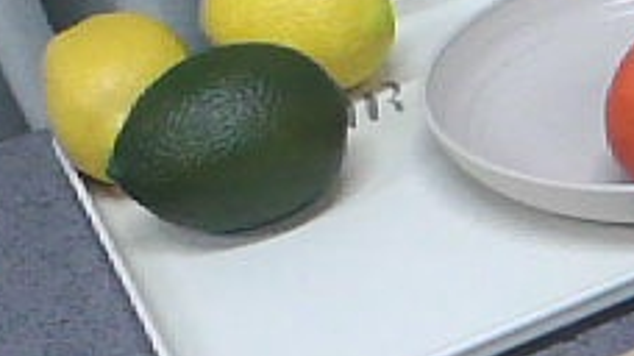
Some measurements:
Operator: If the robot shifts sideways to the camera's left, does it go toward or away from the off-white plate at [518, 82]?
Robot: away from
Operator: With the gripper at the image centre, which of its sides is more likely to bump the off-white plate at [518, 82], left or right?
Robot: right
